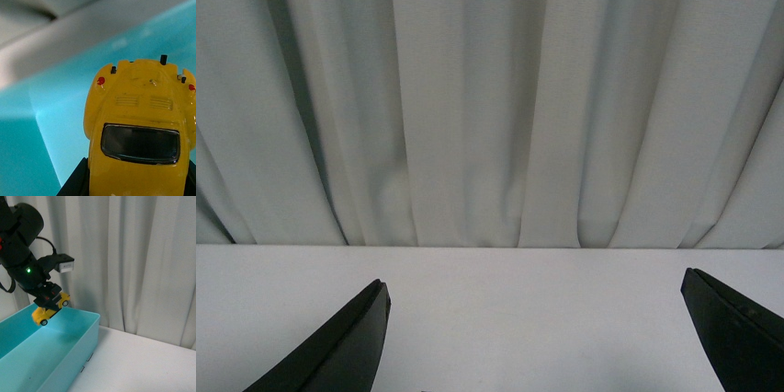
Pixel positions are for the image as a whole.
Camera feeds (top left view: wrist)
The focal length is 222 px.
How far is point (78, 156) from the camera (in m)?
0.281
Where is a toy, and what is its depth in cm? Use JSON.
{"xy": [139, 160], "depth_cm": 7.3}
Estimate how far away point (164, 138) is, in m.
0.073
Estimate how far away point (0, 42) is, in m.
0.267
